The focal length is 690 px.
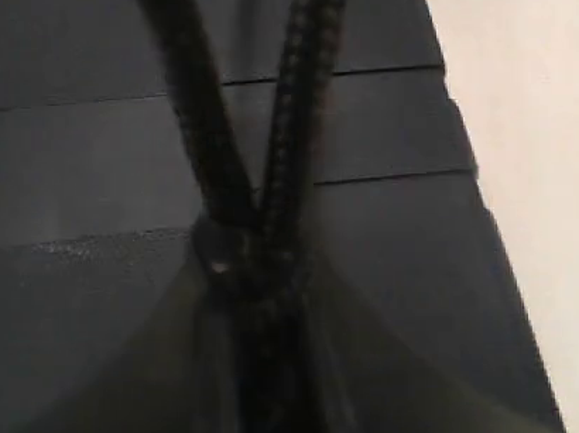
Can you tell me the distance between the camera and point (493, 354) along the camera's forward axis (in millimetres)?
188

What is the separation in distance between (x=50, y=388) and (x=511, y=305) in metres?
0.122

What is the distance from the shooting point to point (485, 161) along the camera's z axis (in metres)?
0.284

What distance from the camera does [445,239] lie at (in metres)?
0.200

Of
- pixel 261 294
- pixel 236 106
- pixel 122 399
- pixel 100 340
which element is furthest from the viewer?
pixel 236 106

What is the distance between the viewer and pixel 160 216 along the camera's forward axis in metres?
0.197

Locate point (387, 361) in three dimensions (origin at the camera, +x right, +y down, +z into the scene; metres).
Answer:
(0.011, 0.016, 0.080)

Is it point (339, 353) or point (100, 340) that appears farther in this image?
point (100, 340)

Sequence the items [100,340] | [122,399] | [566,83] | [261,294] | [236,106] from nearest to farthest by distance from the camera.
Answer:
[122,399] < [261,294] < [100,340] < [236,106] < [566,83]

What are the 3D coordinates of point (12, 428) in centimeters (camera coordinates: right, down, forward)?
(-6.7, 5.1, 17.3)

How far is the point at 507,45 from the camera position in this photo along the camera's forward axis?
0.309m

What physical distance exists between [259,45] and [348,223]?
0.224 ft

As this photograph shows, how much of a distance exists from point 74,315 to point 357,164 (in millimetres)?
91

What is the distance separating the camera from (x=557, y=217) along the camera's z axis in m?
0.276

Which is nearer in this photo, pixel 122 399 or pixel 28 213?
pixel 122 399

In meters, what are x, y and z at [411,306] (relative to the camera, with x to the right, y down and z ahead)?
(0.032, 0.024, 0.192)

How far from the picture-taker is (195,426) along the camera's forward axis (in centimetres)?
6.9

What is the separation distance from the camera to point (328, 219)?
0.658 ft

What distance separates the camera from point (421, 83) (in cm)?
22.2

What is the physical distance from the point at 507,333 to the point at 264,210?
111 millimetres

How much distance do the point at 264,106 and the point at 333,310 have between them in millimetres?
133

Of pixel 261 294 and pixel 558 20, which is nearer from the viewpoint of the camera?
pixel 261 294
